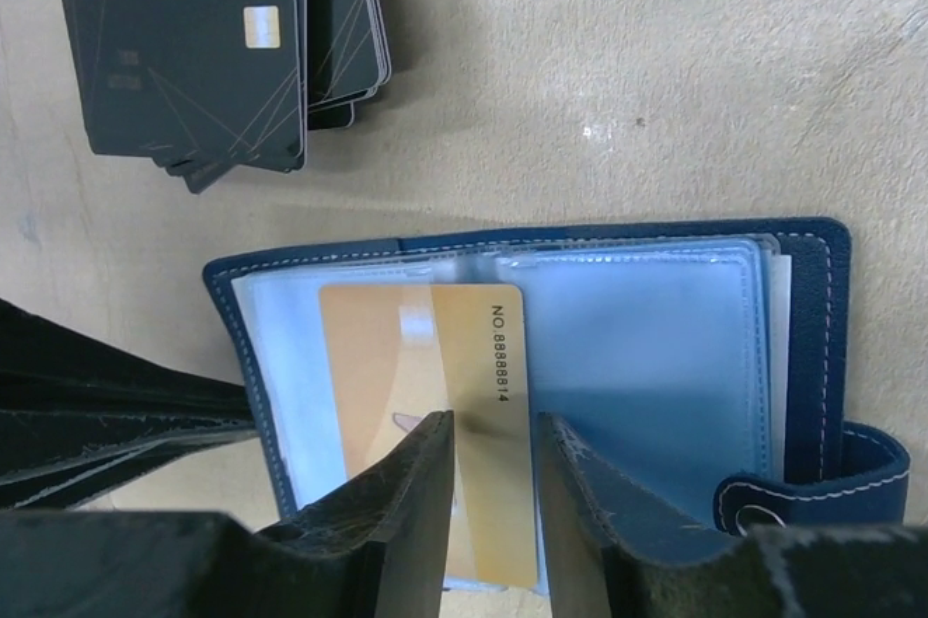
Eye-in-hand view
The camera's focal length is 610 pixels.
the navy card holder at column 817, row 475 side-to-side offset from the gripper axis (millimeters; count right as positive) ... +66
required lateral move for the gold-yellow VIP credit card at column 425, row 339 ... left
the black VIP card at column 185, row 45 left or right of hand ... left
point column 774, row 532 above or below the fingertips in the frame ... below
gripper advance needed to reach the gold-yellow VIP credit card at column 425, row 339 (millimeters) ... 19
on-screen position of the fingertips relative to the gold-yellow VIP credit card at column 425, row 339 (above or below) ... below
